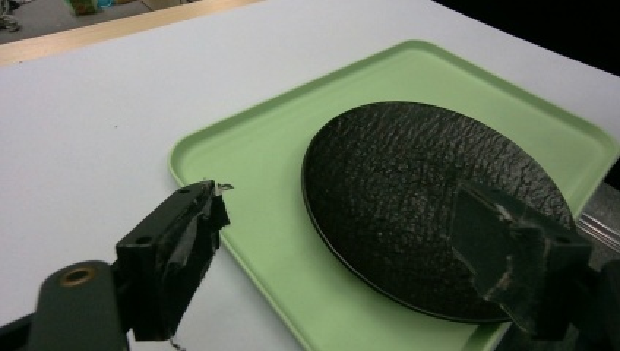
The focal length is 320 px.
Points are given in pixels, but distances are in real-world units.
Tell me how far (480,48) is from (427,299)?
16.26 inches

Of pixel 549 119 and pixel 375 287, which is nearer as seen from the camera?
pixel 375 287

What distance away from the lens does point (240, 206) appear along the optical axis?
0.821 ft

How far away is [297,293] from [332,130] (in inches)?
5.66

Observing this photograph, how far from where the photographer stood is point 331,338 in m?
0.19

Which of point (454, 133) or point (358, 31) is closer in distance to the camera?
point (454, 133)

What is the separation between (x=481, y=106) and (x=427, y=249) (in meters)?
0.23

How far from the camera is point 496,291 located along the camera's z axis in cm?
7.8

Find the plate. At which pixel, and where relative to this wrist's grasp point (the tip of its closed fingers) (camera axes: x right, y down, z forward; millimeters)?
(408, 198), offset (71, 11, 146)

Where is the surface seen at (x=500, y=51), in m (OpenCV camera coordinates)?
(0.282, -0.183, 0.466)

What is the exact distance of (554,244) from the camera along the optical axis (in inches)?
2.49

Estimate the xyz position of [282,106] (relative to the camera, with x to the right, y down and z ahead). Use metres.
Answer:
(-0.029, -0.073, 0.334)

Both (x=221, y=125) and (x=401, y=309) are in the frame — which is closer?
(x=401, y=309)

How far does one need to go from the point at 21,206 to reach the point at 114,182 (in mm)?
64

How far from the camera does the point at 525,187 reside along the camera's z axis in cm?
26.2

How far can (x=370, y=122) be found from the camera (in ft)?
0.99

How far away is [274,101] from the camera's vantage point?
1.078 feet

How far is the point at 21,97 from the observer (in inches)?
12.24
